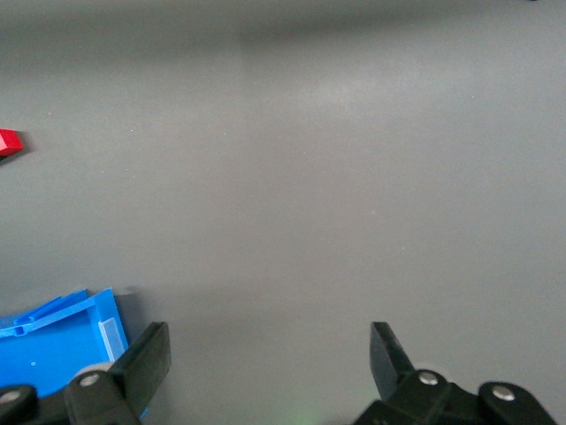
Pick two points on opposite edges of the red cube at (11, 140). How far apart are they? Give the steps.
Actual size ≈ 4.3 cm
Opposite edges: (11, 130), (11, 155)
Apparent size = 155 − 130 = 25 px
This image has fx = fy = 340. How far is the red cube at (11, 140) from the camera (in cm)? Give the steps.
Depth = focal length × actual size / apparent size = 340 × 4.3 / 25 = 58.5 cm
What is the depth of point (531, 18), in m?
0.565
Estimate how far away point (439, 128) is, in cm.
59.2
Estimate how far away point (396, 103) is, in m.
0.587
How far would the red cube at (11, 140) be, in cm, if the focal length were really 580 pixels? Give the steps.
Depth = focal length × actual size / apparent size = 580 × 4.3 / 25 = 99.8 cm
